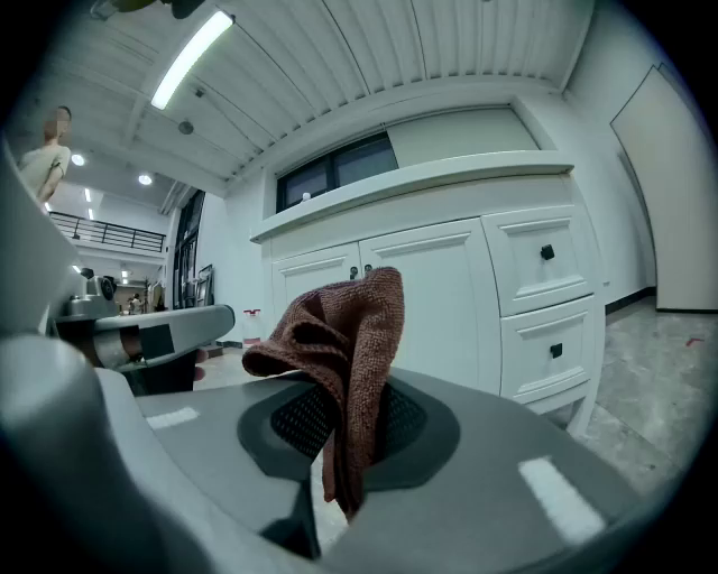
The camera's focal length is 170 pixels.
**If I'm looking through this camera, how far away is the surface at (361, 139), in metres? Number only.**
1.830

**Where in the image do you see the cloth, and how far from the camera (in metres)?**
(343, 346), 0.087 metres

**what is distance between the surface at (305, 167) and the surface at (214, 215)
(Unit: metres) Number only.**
2.145

